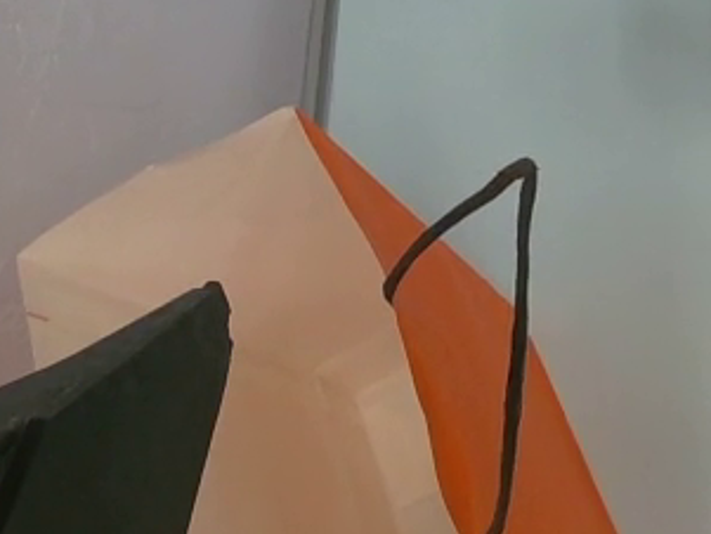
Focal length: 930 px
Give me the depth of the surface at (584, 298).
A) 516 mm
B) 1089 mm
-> A
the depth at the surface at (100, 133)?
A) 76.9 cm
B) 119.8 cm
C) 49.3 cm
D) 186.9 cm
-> C
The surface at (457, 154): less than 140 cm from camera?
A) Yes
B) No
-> A
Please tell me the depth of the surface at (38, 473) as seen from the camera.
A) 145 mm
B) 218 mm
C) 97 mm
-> C
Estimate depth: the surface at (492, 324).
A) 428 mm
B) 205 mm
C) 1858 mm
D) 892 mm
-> A
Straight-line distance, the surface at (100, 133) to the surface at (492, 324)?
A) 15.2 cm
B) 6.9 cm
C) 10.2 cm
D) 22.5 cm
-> D
